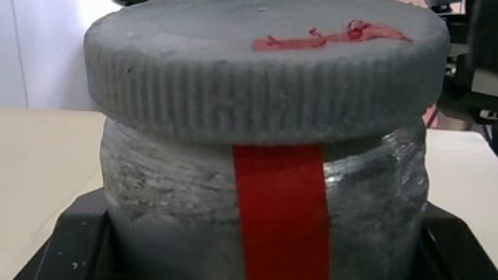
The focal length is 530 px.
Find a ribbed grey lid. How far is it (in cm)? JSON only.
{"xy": [173, 63], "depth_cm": 5.8}
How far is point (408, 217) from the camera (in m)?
0.066
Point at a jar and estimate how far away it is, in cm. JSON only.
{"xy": [265, 178], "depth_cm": 5.9}
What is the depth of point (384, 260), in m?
0.066
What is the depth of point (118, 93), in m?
0.062
